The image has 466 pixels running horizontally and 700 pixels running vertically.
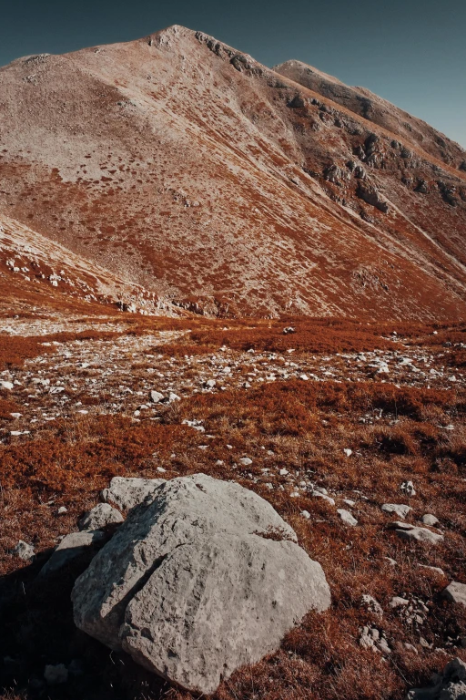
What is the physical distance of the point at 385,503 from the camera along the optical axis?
835 centimetres

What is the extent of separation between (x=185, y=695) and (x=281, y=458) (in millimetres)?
6393

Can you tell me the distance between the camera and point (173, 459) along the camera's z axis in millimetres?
10055

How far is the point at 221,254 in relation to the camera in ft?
253

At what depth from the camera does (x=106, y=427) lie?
38.0ft

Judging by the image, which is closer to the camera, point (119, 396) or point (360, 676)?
point (360, 676)

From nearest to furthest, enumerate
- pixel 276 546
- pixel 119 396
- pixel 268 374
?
pixel 276 546, pixel 119 396, pixel 268 374

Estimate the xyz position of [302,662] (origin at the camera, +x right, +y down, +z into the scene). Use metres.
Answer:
(0.93, 4.14, 4.69)

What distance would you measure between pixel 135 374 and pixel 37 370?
16.2ft

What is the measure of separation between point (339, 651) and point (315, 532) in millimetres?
2456

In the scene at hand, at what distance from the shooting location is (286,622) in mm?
5152

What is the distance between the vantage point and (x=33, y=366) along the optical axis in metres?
18.1

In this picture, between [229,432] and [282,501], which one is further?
[229,432]

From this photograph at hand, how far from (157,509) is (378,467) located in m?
6.66

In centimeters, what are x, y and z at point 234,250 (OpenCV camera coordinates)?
(33, -2254, 7909)

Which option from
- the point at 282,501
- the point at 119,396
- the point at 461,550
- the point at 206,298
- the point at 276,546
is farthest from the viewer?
the point at 206,298

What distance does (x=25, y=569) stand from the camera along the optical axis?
6.29 m

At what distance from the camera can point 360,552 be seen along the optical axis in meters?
6.81

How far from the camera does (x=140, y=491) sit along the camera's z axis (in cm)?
801

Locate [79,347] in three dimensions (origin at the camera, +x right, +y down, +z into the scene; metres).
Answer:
(-9.91, -0.16, 22.76)

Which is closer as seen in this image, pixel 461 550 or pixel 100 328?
pixel 461 550

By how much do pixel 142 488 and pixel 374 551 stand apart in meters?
5.04

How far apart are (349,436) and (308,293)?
6688 centimetres
